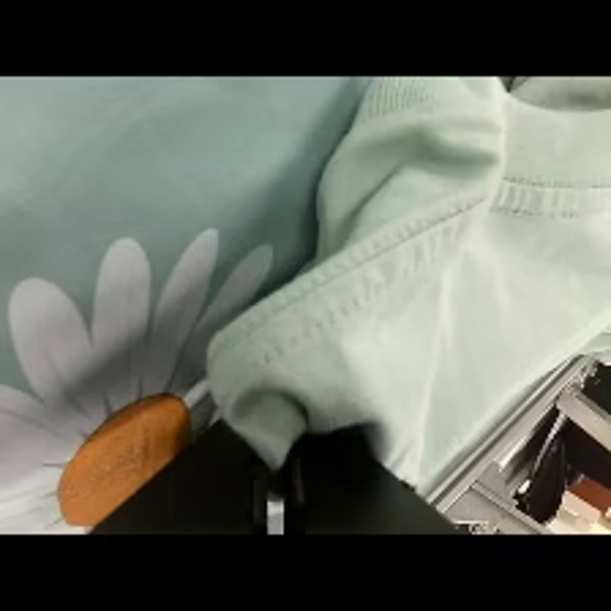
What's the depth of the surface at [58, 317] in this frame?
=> 0.124 metres
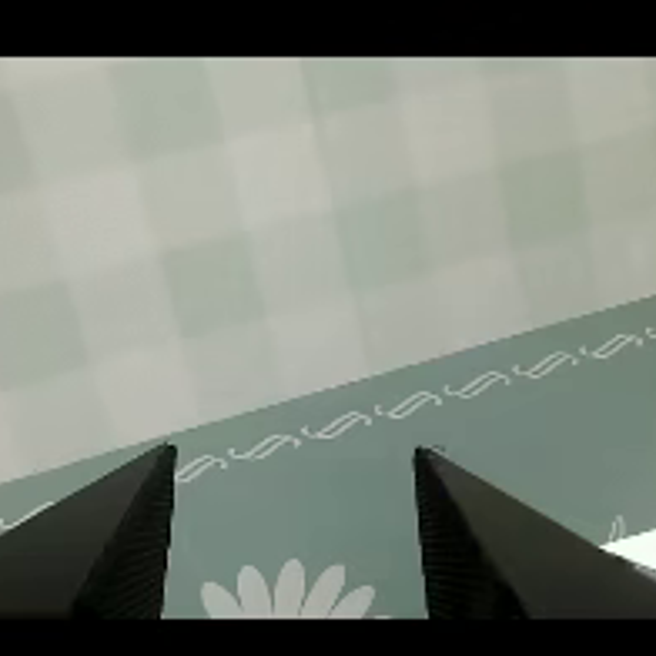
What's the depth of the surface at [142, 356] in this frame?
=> 0.344 metres
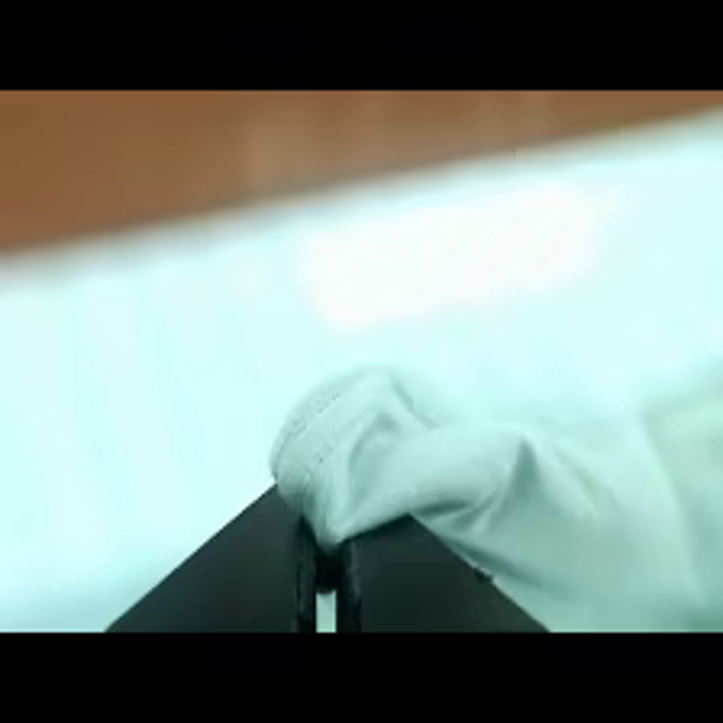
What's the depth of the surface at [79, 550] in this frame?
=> 0.621 metres
